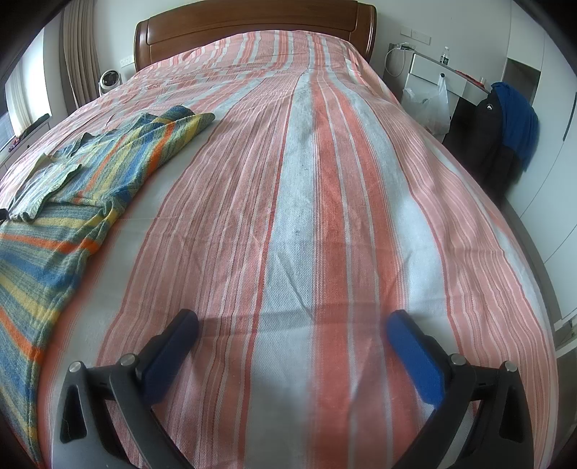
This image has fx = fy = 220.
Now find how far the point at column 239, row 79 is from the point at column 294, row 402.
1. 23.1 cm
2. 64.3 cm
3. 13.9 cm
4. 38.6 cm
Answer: 2. 64.3 cm
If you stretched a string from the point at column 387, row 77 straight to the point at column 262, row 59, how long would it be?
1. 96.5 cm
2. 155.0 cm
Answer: 1. 96.5 cm
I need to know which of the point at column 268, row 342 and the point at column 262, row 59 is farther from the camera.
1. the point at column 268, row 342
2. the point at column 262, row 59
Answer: 2. the point at column 262, row 59
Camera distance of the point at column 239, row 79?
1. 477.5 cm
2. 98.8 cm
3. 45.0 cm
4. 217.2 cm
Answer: 3. 45.0 cm
